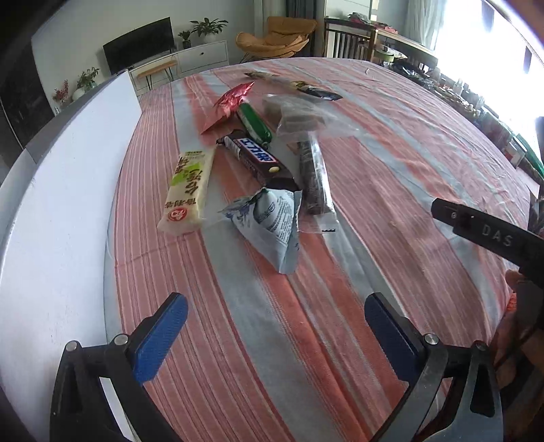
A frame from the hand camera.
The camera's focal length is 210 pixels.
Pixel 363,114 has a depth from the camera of 10.0 inches.
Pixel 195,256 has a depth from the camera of 5.6 inches.
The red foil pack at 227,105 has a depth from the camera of 8.5 inches.
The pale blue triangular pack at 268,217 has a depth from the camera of 4.4 inches.
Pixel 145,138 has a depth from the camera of 9.1 inches.
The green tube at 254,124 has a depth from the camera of 7.6 inches.
